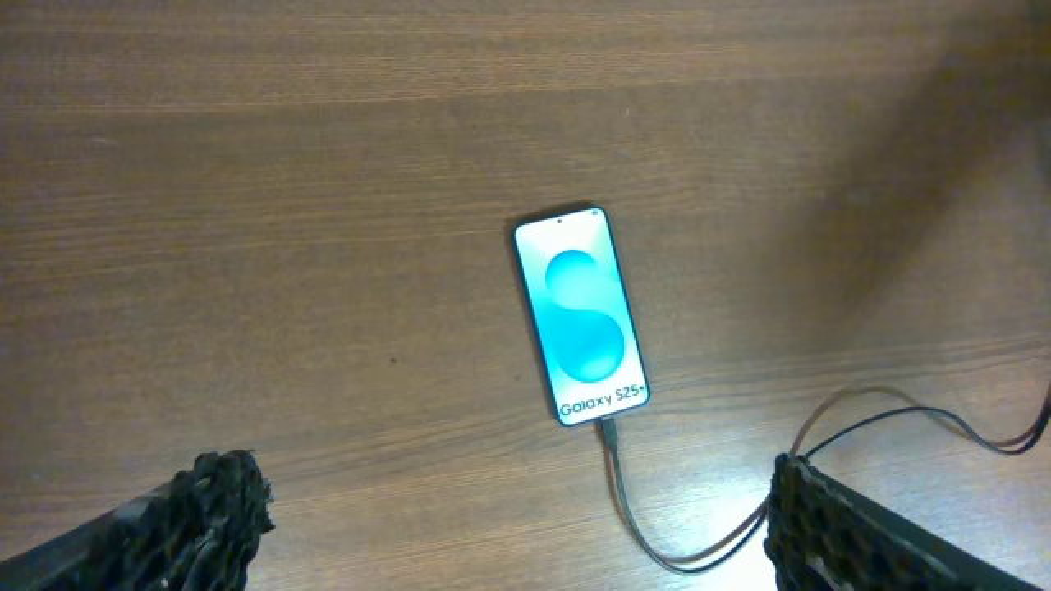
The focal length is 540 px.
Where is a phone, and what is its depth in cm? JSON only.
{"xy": [564, 243], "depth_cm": 40.6}
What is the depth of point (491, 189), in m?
0.407
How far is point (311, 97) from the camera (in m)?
0.387
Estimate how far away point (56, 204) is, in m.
0.357
